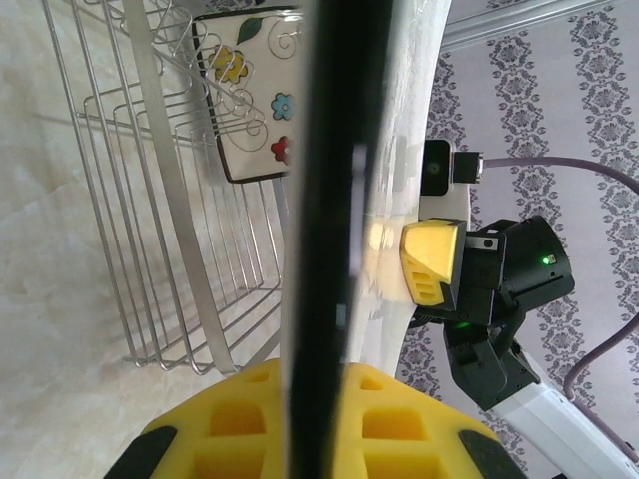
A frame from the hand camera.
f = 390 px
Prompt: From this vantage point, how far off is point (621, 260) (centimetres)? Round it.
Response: It's about 69 cm away.

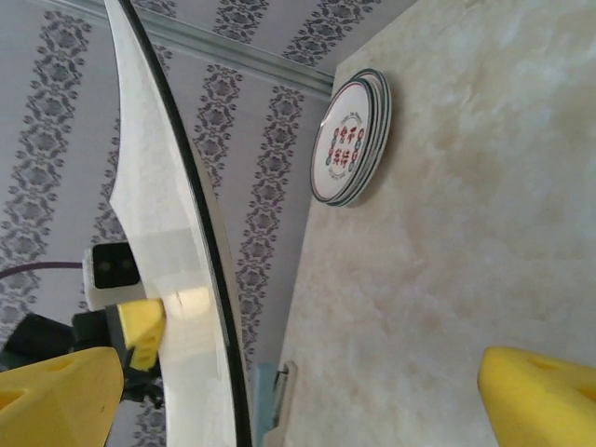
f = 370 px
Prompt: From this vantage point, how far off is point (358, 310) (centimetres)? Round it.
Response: It's about 47 cm away.

